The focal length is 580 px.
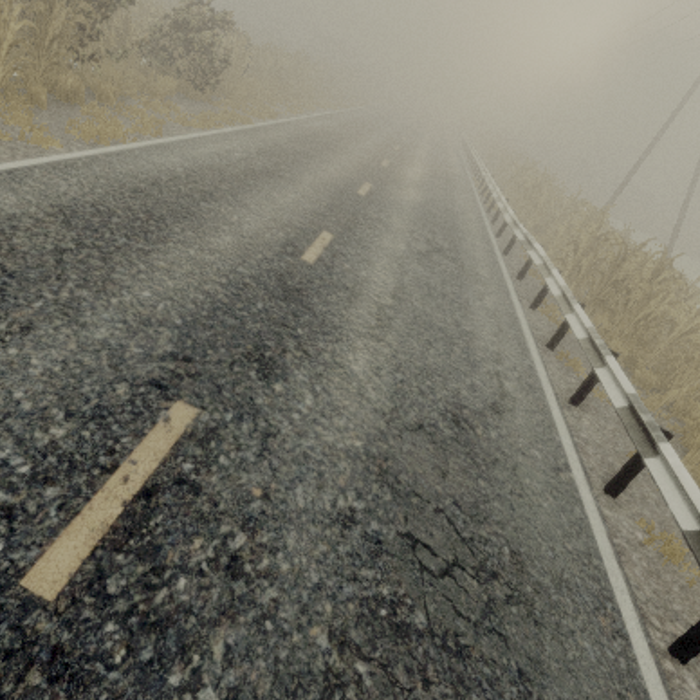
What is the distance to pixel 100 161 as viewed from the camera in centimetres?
785

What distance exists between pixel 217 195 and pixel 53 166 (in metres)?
2.41

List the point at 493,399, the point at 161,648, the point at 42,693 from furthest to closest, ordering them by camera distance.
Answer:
1. the point at 493,399
2. the point at 161,648
3. the point at 42,693

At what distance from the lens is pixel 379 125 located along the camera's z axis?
30.7 metres

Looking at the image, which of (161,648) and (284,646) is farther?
(284,646)

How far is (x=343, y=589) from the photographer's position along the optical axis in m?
3.37

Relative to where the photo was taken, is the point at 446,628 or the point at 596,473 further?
the point at 596,473

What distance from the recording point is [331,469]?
167 inches

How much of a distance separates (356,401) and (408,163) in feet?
59.7

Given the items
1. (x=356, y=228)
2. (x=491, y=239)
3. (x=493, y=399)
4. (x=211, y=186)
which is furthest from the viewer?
(x=491, y=239)

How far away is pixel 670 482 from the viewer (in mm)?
5405

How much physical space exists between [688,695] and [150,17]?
76.0ft

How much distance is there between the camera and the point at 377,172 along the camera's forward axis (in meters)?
16.8

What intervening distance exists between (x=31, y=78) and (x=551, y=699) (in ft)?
37.1

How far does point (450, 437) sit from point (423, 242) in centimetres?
692

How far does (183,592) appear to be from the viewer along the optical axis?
9.27ft

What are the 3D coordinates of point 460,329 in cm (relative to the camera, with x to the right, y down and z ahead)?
(151, -30, 836)

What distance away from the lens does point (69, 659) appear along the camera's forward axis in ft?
7.57

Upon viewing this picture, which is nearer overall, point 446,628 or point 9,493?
point 9,493

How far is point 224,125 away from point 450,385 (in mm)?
11135

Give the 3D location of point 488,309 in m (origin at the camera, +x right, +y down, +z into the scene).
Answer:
(2.23, -0.68, 9.91)
